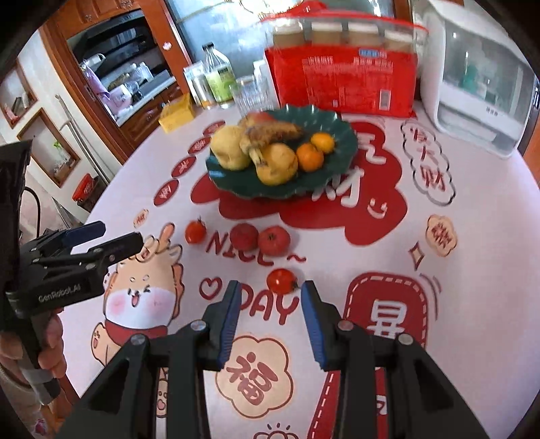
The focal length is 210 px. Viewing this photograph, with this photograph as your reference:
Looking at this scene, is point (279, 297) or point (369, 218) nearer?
point (279, 297)

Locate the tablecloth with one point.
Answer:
(473,236)

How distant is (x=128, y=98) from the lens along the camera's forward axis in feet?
3.048

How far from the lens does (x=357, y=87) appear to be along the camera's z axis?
28.1 cm

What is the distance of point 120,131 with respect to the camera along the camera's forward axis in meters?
0.896

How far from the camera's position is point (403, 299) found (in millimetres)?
168

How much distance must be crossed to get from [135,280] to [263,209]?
0.716 ft

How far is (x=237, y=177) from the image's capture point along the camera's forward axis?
0.956 ft

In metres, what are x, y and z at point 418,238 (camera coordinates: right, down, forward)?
(0.170, 0.007, 0.194)

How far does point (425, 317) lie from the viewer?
0.151 metres

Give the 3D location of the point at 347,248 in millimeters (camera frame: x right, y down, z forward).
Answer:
(83, 17, 212)

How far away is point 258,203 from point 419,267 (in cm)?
21.5

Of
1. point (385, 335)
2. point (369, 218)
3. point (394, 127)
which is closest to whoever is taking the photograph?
point (385, 335)

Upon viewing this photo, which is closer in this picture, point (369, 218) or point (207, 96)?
point (369, 218)

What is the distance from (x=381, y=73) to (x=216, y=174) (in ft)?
1.105

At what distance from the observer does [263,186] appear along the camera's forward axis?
269mm

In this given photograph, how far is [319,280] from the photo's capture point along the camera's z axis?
0.662 ft

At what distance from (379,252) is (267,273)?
124 mm
